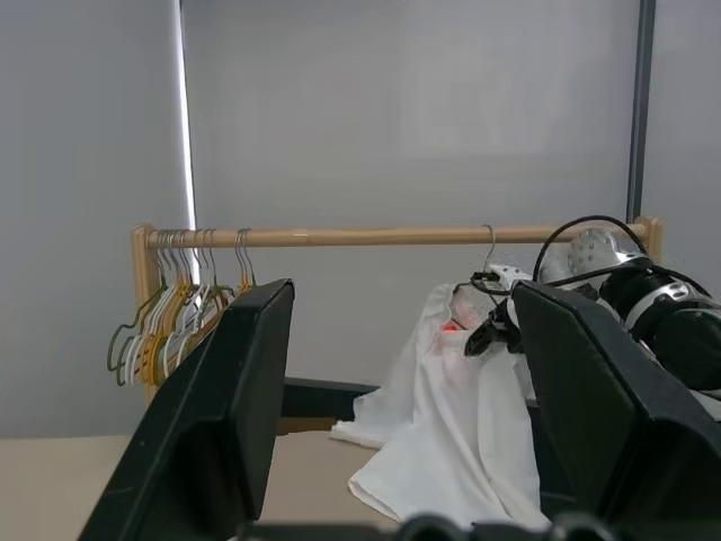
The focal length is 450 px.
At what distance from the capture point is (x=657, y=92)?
1050 mm

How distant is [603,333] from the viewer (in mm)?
74

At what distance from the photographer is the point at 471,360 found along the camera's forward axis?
23.25 inches

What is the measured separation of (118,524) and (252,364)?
0.026 metres

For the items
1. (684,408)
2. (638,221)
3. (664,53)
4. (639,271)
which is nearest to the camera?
(684,408)

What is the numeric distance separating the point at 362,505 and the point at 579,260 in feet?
1.289

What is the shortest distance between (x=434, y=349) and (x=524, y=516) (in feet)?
0.755

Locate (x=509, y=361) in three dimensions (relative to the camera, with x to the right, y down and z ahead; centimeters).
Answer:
(18.8, 11.2, 55.6)

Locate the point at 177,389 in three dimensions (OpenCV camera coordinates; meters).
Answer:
(-0.027, 0.017, 0.066)

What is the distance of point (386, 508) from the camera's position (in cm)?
55.1

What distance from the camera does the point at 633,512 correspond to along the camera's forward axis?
0.065 meters

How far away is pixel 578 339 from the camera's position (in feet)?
0.248

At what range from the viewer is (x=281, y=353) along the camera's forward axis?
0.292ft

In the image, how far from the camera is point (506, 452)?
1.832ft

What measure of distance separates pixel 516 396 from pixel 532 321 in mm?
504

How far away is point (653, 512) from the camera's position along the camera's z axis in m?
0.063

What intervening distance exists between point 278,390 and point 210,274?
0.684 meters

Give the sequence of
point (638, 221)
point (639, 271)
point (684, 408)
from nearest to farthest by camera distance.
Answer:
point (684, 408) < point (639, 271) < point (638, 221)

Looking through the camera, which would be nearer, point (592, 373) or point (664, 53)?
point (592, 373)

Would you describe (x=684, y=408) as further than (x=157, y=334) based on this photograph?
No

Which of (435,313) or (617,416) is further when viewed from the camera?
(435,313)

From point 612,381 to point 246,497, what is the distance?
5.9 cm

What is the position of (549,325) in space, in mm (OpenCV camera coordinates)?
(38, 11, 88)
